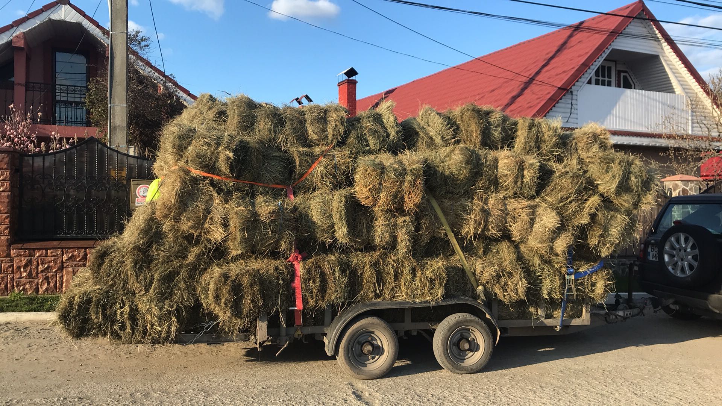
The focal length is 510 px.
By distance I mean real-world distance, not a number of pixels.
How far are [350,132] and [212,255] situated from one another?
198 cm

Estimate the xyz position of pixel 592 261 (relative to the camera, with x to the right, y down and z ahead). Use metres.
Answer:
(2.64, 0.67, 5.78)

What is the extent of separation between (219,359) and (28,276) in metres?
4.62

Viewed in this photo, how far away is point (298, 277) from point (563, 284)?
2910mm

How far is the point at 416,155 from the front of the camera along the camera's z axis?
550 centimetres

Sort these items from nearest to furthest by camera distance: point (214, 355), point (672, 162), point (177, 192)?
1. point (177, 192)
2. point (214, 355)
3. point (672, 162)

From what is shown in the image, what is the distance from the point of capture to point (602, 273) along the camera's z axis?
18.6 ft

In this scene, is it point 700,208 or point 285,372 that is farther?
point 700,208

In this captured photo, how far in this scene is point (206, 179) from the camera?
4.97 metres

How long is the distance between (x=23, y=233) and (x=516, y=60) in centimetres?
1526

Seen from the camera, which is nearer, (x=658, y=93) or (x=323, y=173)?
(x=323, y=173)

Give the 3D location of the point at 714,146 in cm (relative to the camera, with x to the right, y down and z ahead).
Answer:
(1000, -159, 1429)

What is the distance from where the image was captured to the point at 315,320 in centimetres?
518

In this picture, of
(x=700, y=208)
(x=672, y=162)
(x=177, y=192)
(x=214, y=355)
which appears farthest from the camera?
(x=672, y=162)

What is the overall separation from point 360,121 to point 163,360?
11.4 feet

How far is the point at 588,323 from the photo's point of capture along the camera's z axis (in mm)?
5754

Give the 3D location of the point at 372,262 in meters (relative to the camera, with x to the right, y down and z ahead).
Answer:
(0.12, 0.60, 5.09)

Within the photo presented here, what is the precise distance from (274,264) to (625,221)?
3.82m

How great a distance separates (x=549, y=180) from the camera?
5.68 metres

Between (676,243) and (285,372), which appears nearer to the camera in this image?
(285,372)

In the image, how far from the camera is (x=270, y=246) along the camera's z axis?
4.90m

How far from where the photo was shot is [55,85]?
51.2ft

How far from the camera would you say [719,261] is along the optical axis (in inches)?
245
